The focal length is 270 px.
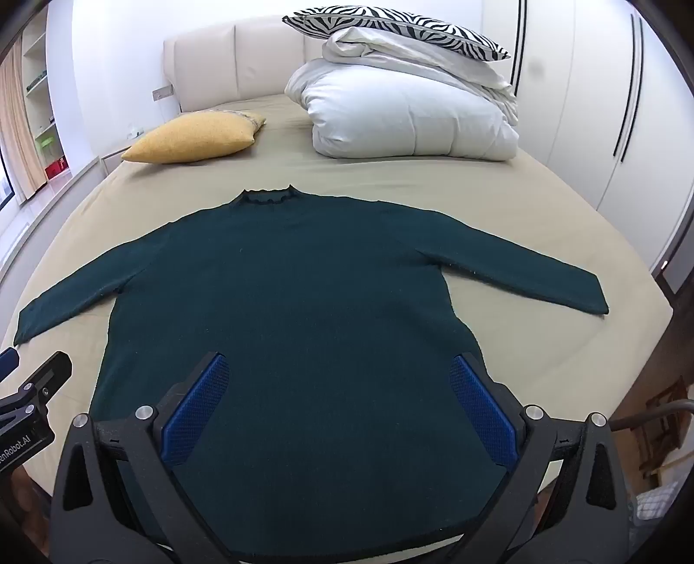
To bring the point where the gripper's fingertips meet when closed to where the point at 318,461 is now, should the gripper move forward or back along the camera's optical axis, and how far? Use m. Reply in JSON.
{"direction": "forward", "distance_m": 0.071}

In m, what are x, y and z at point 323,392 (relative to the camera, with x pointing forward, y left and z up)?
(0.249, 0.018, -0.113)

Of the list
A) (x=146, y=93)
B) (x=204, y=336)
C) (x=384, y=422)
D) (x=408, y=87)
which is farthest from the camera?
(x=146, y=93)

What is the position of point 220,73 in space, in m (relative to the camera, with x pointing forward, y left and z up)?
(1.264, 0.808, 1.368)

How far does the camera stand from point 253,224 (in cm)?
43.9

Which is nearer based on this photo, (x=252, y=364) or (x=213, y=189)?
(x=252, y=364)

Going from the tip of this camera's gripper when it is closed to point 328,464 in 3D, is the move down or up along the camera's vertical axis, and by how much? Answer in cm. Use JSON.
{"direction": "down", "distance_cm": 13.0}

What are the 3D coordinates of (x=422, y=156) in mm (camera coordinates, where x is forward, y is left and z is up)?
(648, -219, 327)

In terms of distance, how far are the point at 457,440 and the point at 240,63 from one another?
203.6 cm

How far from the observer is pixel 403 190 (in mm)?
528

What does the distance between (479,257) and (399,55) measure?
0.54m

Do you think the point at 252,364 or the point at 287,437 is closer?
the point at 287,437

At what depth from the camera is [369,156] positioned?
62.1cm

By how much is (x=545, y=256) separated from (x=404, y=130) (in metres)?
0.42

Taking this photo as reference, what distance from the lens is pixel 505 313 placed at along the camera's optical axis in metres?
0.32

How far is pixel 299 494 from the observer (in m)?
0.18

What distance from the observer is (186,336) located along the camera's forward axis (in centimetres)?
28.4

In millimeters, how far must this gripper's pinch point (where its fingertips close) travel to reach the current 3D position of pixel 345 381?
146

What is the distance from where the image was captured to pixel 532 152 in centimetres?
136.3

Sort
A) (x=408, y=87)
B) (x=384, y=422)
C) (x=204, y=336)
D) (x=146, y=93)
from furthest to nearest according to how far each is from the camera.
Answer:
(x=146, y=93), (x=408, y=87), (x=204, y=336), (x=384, y=422)

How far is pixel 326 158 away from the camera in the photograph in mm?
653

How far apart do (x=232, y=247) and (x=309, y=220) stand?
0.14 m

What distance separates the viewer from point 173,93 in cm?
139.0

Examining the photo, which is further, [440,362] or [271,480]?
[440,362]

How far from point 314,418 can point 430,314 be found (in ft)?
0.59

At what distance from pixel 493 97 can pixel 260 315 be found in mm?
847

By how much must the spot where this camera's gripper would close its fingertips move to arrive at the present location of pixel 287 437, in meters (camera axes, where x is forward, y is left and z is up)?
(0.086, 0.051, -0.112)
